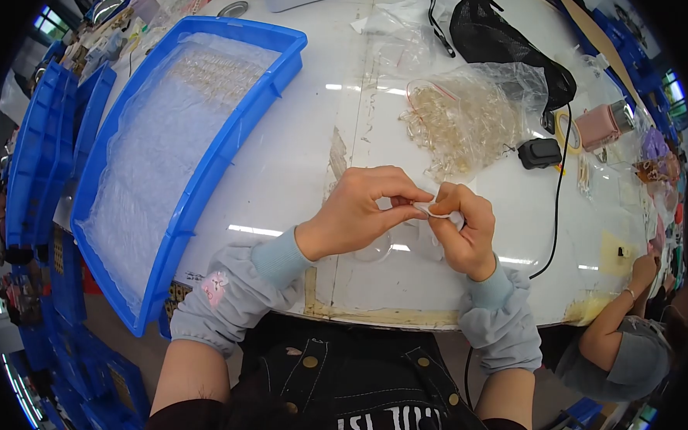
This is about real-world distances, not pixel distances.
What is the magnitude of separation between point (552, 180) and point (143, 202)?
2.464ft

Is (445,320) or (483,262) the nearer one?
(483,262)

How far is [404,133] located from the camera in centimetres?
32.6

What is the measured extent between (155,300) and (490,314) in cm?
47.6

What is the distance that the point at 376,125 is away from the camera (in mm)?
329

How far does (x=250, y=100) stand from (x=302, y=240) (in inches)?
7.46

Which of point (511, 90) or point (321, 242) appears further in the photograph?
point (511, 90)

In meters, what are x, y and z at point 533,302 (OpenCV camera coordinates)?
(0.324, 0.143, 0.287)

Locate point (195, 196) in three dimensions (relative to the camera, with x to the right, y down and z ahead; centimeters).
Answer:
(-19.1, -2.6, 26.2)

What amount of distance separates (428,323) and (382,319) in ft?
0.230

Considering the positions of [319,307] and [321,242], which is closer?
[321,242]

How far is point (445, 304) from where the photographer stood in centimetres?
30.8

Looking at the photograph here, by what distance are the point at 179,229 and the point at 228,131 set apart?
14.4 cm

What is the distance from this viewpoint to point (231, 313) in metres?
0.245

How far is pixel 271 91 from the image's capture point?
0.978 ft

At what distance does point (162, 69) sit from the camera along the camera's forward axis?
1.112ft

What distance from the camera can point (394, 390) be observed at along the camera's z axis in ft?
0.614

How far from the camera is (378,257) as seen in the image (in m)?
0.313

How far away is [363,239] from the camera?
23.6 cm

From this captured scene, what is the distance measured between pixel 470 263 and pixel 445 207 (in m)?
0.066

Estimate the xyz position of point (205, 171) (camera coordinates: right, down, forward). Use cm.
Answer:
(-17.1, -5.6, 25.6)
